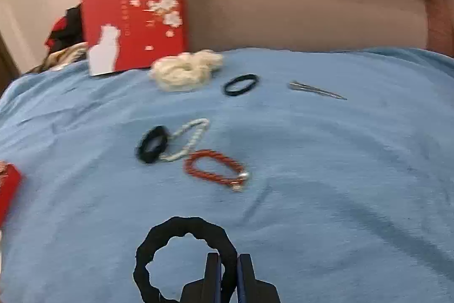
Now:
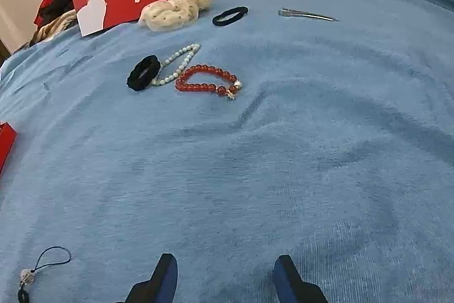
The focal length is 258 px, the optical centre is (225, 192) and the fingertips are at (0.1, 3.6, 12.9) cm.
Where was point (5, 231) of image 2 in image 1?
[13, 284]
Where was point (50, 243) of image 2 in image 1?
out of view
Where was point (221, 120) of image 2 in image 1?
[226, 215]
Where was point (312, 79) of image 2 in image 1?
[314, 176]
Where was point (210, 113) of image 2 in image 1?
[215, 205]
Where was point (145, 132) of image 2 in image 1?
[151, 214]
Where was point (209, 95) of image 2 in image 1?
[216, 184]
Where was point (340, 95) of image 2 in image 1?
[338, 198]
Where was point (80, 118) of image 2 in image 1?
[87, 180]
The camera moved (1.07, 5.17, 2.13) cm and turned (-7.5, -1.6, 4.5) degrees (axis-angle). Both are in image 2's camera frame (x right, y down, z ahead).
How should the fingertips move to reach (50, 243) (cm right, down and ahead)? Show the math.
Same point in image 1: out of view, so can't triangulate
Depth by eye ~ 18.7 cm
Right of the camera ~ -15.5 cm
Down from the camera ~ 4.5 cm
From the fingertips = (right, down, depth) - fingertips = (-15.5, 4.5, 18.7) - (0.1, 3.6, 12.9) = (-15.6, 0.9, 5.8) cm
Between the fingers? no
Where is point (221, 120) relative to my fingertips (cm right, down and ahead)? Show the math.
Same point in image 1: (226, 215)
Lens distortion: small
Without the rotation = (226, 215) rotated by (7.5, 1.6, -4.5) degrees = (234, 181)
Shift in y = 181 - 120 = 61 px
Pixels from centre = 181 - 192 = -11 px
Depth = (focal length * move down - pixels from centre * move ahead) / shift = (258 * 5.17 - (-11) * 2.13) / 61 = (1333.86 - (-23.43)) / 61 = 1357.29 / 61 = 22.3 cm
Right of the camera = (x - centre x) * depth / focal length = (221 - 225) * 22.3 / 258 = -0.3 cm
Down from the camera = (y - centre y) * depth / focal length = (120 - 192) * 22.3 / 258 = -6.2 cm
From the fingertips = (right, down, depth) - fingertips = (-0.3, -6.2, 22.3) - (0.1, 3.6, 12.9) = (-0.4, -9.8, 9.4) cm
Between the fingers? no
